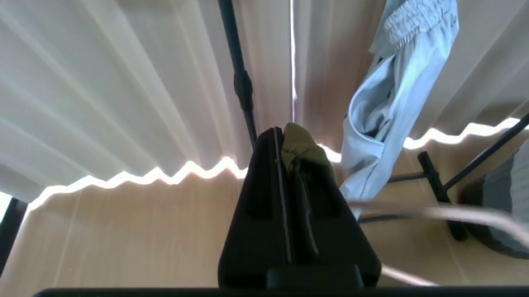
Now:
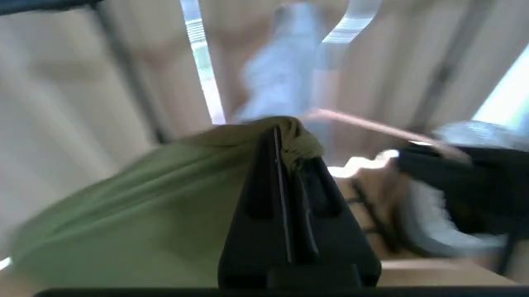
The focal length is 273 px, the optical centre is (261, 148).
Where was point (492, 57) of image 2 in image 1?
out of view
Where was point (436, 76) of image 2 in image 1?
out of view
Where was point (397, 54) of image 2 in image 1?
out of view
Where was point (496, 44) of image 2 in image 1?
out of view
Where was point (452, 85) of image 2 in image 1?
out of view
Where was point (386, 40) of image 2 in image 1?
out of view
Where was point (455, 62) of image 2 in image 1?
out of view
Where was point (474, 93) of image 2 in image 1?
out of view
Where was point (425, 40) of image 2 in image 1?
out of view
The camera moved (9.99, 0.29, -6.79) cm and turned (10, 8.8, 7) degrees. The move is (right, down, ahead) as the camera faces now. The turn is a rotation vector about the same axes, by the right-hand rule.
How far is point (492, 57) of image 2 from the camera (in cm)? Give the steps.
Match in image 1: out of view, so can't triangulate
Depth by eye ≈ 92.1 cm
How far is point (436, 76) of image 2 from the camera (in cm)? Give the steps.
Match in image 1: out of view, so can't triangulate
Depth by eye ≈ 95.2 cm
